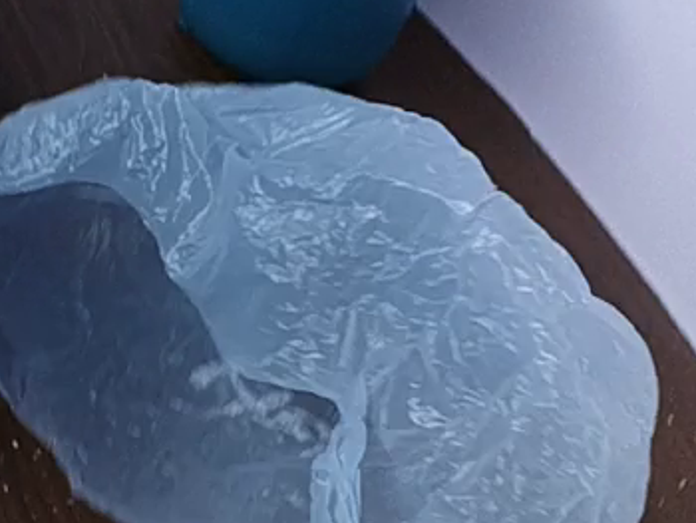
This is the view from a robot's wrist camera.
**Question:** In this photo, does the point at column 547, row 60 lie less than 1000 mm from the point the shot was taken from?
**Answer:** yes

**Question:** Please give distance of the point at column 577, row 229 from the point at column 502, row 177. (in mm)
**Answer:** 91 mm

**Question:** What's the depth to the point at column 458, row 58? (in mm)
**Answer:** 739 mm

